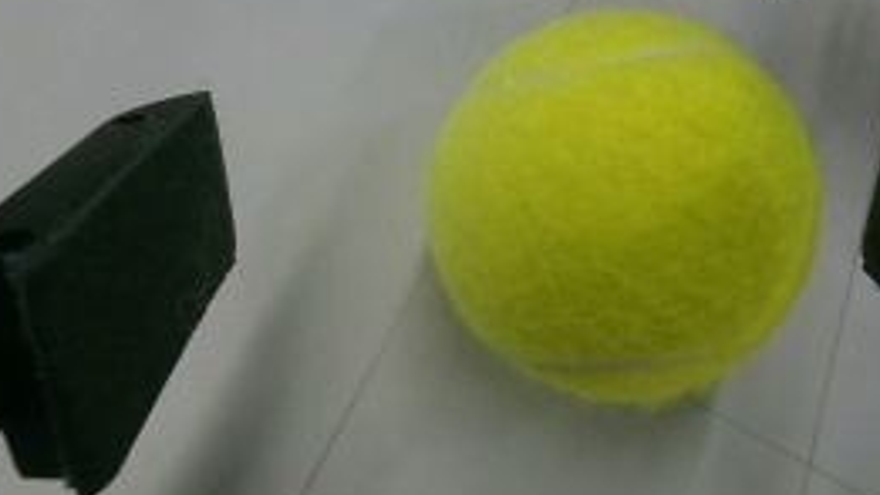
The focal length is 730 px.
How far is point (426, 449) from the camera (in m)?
0.137
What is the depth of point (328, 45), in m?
0.166
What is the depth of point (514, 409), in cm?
14.5
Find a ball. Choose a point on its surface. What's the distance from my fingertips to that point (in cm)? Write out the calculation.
Where the fingertips would meet: at (534, 160), depth ≈ 10.8 cm
Ball: at (625, 203), depth ≈ 9.9 cm
Ahead = object depth - fingertip depth = 9.9 - 10.8 = -0.9 cm
Right of the fingertips ≈ 1.2 cm
Down from the fingertips ≈ 0.6 cm
Total distance = √(ahead² + right² + down²) = √((-0.9)² + 1.2² + 0.6²) = 1.6 cm
